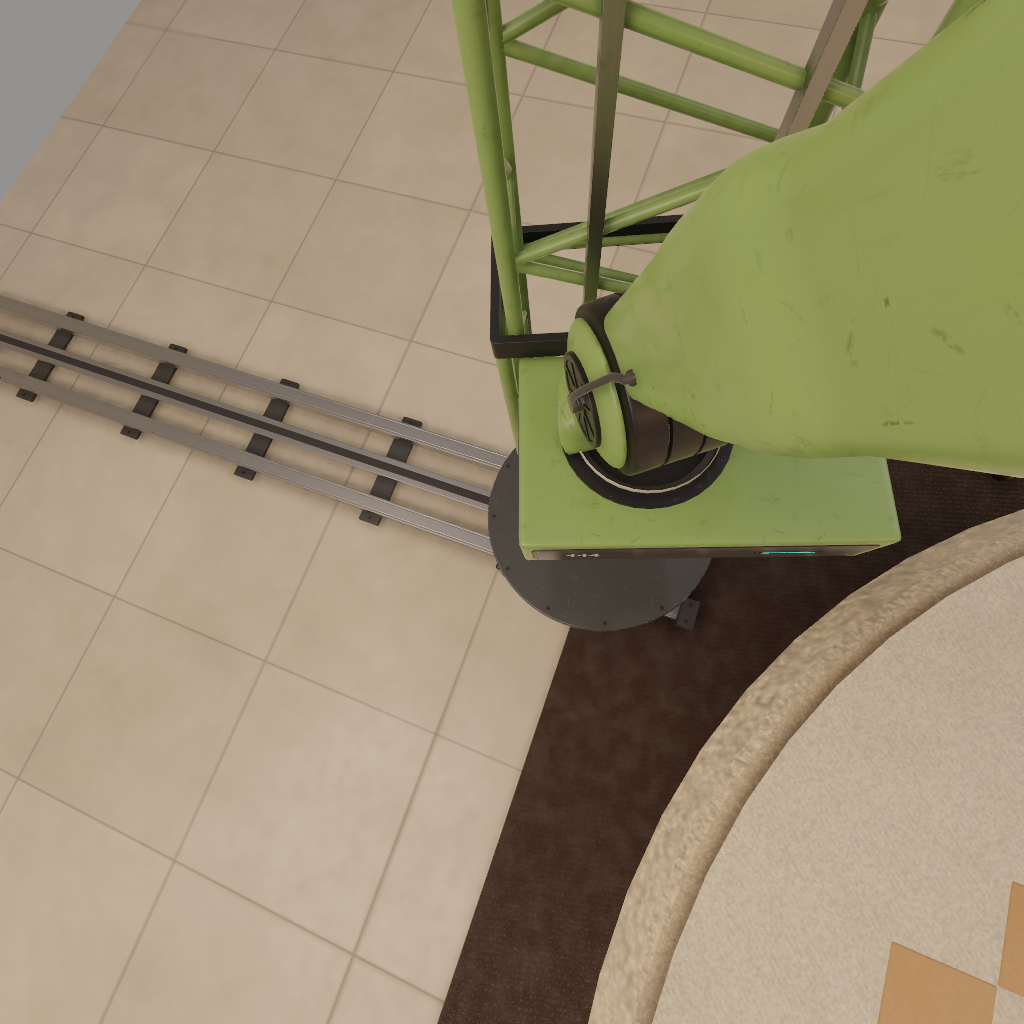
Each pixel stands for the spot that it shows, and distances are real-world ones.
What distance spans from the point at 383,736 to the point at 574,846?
1.700ft

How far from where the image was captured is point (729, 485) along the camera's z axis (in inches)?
19.53

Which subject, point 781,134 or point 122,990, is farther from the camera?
point 122,990

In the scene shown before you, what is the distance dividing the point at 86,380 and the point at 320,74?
137.8cm

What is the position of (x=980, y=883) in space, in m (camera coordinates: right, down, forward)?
(0.442, 0.350, 0.484)

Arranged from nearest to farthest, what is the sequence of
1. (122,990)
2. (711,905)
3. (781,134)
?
(781,134) → (711,905) → (122,990)

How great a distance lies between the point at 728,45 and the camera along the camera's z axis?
11.01 inches

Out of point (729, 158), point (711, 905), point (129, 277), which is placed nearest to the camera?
point (711, 905)

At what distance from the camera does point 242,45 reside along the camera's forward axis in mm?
1963

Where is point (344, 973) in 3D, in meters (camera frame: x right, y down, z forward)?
(-0.379, 1.045, 1.162)

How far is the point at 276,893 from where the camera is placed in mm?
1216

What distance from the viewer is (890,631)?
56.5cm

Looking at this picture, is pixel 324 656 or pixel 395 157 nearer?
pixel 324 656

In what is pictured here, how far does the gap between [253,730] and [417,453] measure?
84.1 cm

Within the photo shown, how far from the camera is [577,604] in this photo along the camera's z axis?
1064 millimetres

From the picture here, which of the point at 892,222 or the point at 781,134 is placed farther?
the point at 781,134

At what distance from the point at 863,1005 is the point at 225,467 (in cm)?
167.1

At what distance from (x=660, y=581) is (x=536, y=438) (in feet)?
2.10

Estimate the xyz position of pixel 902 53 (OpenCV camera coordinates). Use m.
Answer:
(1.265, -1.485, 1.661)

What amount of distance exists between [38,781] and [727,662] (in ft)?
5.86

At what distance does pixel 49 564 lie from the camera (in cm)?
148.8

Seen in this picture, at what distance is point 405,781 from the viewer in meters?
1.25

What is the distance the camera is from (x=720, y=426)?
0.22 metres
